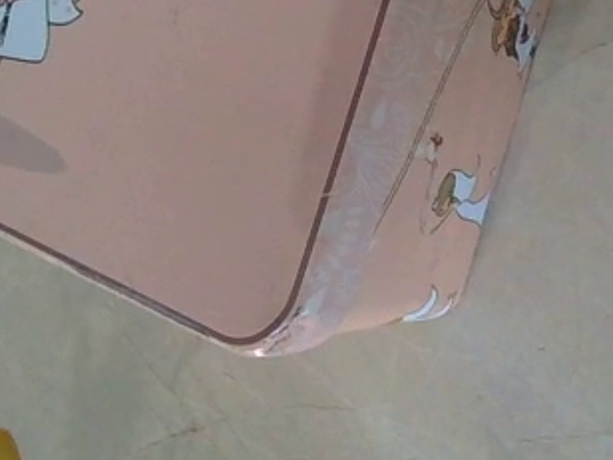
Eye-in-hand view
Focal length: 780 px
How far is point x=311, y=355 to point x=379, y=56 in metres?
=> ~0.127 m.
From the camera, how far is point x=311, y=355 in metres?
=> ~0.251 m.
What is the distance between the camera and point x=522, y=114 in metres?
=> ~0.217 m.
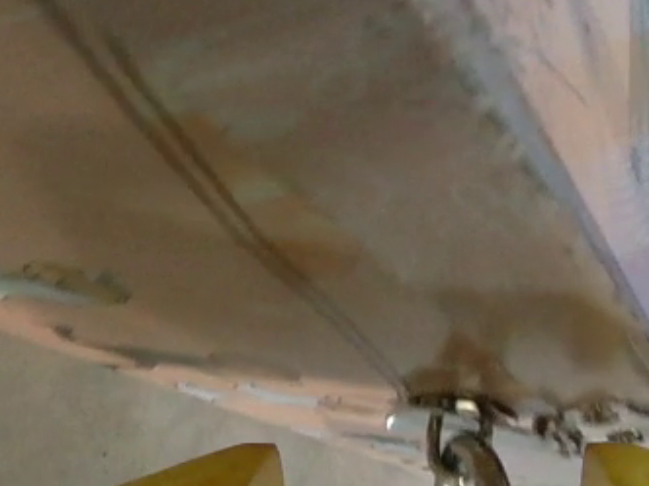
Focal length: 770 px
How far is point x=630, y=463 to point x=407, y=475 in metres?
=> ~0.139 m.
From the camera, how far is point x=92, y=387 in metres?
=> ~0.125 m.
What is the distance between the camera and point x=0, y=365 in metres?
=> ~0.112 m.
